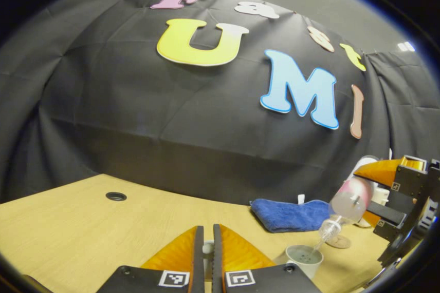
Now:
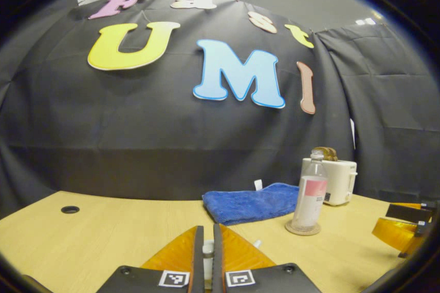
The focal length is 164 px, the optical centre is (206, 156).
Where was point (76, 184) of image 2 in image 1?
[125, 171]
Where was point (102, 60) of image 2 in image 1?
[172, 51]
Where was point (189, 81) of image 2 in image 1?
[256, 88]
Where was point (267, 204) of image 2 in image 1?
[309, 218]
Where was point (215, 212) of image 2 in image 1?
[266, 219]
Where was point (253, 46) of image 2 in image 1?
[315, 63]
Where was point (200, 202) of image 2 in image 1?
[248, 208]
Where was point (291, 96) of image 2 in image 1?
[344, 118]
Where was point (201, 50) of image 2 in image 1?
[269, 59]
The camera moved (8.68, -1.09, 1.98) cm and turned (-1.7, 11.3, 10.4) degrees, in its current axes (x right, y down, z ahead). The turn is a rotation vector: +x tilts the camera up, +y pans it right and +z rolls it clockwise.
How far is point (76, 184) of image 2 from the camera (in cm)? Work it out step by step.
Match in image 1: (125, 171)
Lens distortion: too large to triangulate
Depth ≈ 44.1 cm
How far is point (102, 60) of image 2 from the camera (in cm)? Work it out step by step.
Match in image 1: (172, 51)
Lens distortion: too large to triangulate
Depth ≈ 40.9 cm
